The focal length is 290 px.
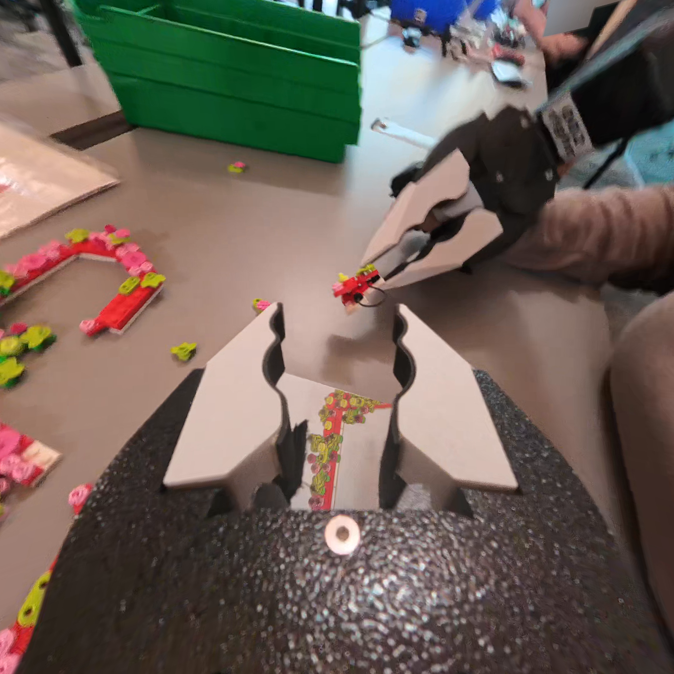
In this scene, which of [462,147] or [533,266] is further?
[533,266]

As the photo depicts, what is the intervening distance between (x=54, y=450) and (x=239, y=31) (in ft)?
1.842

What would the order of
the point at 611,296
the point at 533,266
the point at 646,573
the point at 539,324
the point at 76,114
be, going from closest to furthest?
the point at 646,573 < the point at 539,324 < the point at 533,266 < the point at 611,296 < the point at 76,114

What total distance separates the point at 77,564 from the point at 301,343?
0.171 meters

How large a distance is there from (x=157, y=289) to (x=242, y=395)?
0.595ft

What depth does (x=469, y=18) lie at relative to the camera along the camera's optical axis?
51.64 inches

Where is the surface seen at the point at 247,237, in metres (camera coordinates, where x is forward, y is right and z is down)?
(0.272, -0.085, -0.094)

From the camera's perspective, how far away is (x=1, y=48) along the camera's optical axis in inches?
85.96

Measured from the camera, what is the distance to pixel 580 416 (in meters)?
0.215

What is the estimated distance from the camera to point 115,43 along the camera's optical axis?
286 millimetres

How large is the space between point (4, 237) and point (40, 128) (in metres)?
0.188

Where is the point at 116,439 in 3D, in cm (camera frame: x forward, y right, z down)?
(16.3, -12.4, 5.7)

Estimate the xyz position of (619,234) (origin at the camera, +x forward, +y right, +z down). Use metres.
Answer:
(0.262, 0.260, -0.095)

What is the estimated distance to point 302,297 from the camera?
0.241 m

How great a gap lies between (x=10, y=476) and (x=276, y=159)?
373 mm

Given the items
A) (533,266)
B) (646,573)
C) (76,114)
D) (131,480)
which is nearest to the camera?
(131,480)

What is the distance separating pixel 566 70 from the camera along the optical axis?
120.4 cm

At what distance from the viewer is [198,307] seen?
22.0cm

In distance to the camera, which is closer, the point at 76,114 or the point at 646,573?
the point at 646,573

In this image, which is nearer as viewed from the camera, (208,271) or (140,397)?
(140,397)

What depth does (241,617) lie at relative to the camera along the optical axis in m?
0.041

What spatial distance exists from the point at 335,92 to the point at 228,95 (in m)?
0.119

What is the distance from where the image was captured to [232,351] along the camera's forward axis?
100 millimetres
